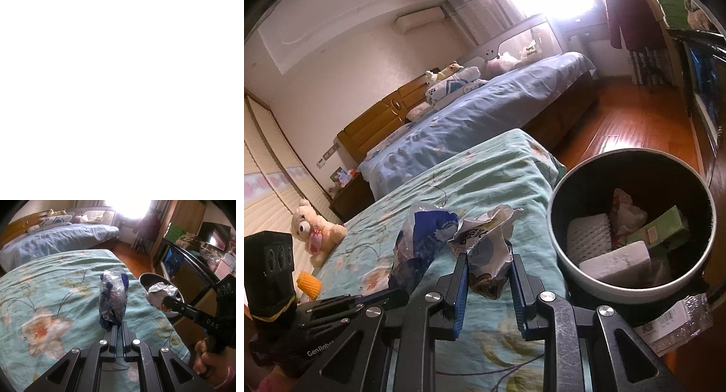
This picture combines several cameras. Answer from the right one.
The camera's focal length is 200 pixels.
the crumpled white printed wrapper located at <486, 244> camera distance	0.108 meters
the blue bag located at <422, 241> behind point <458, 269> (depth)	0.078 meters
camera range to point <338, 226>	0.515 meters
